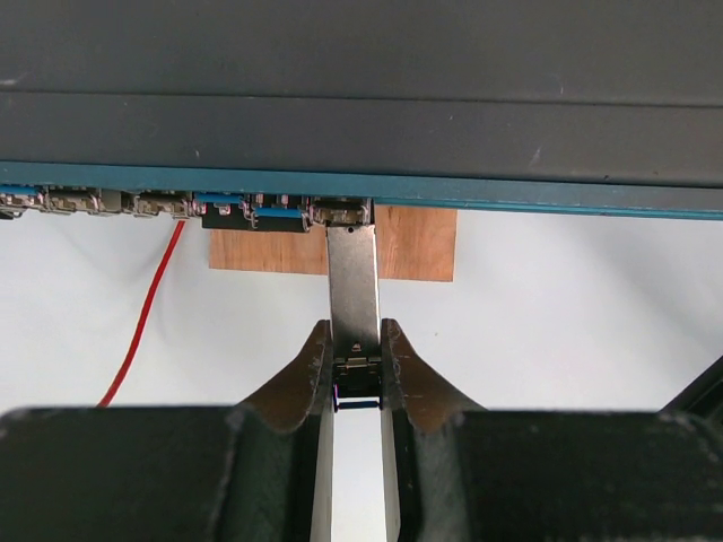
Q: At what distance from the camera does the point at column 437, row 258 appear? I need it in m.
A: 0.395m
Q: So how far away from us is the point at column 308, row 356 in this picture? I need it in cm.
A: 10.6cm
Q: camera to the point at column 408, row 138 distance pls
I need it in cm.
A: 9.2cm
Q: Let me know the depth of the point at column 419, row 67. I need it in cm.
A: 9.1cm
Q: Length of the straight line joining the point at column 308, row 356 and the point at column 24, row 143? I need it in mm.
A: 82mm
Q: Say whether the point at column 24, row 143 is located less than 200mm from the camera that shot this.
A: Yes
